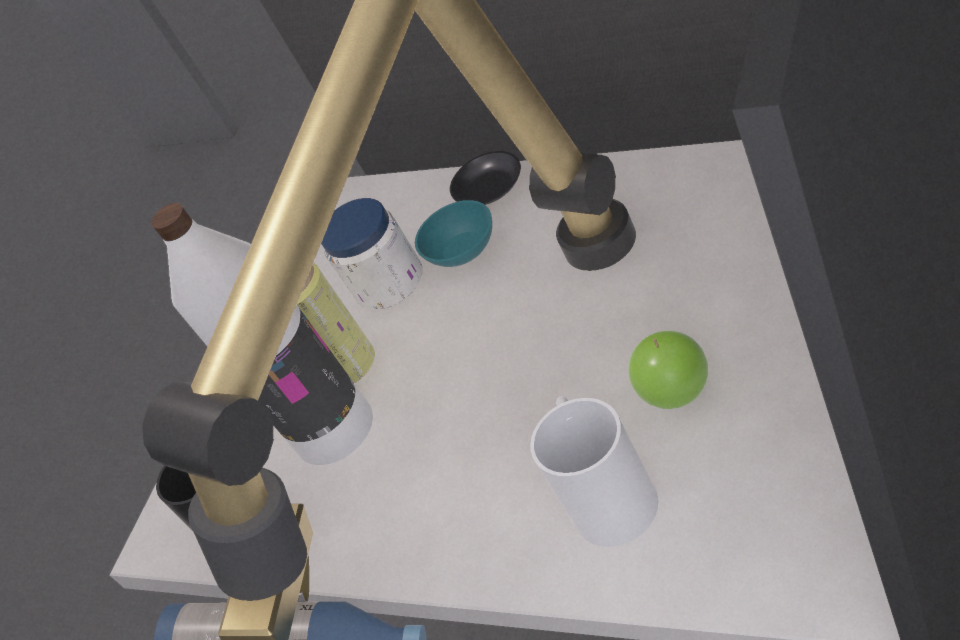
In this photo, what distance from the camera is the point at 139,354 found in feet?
9.574

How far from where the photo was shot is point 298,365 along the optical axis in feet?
3.765

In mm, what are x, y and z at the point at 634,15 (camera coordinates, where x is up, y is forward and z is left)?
(333, 1366, -169)

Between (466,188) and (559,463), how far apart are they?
47.3 cm

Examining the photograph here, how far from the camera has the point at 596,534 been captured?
3.394ft

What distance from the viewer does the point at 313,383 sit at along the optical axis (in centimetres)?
116.7

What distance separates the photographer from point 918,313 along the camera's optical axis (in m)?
0.844

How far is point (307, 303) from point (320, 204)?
1.103ft

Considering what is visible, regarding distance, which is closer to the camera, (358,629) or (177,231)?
(358,629)

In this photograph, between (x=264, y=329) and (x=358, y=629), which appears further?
(x=358, y=629)

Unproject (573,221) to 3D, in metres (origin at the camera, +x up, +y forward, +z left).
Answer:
(0.098, 1.239, -0.093)

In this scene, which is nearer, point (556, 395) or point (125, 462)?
point (556, 395)

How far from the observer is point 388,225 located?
4.299 ft

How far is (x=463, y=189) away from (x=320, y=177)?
0.552 meters

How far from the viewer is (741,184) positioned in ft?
4.163

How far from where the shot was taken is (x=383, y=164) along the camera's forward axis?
167.9 cm

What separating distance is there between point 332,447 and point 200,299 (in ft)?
0.735
